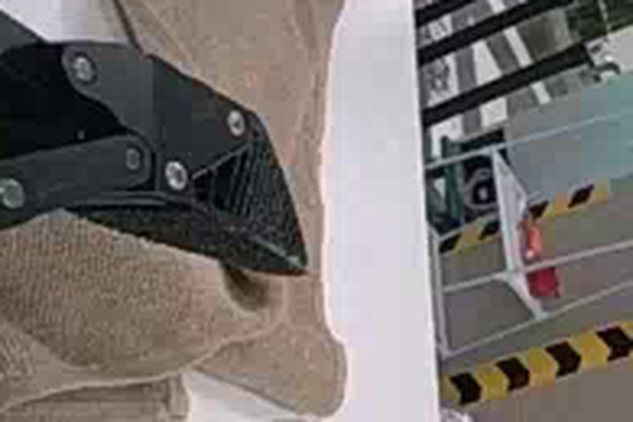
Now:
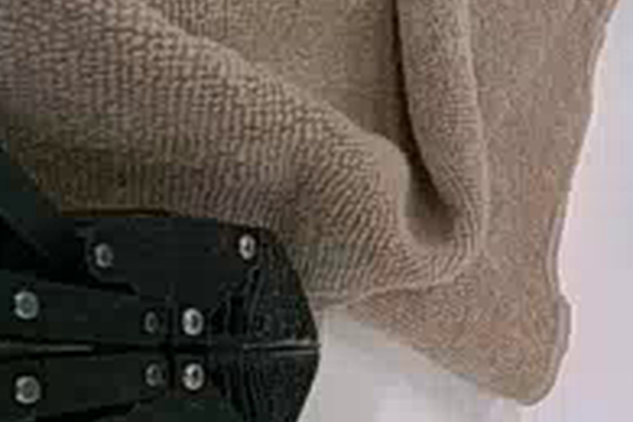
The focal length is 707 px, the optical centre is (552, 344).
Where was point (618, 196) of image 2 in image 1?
[356, 261]
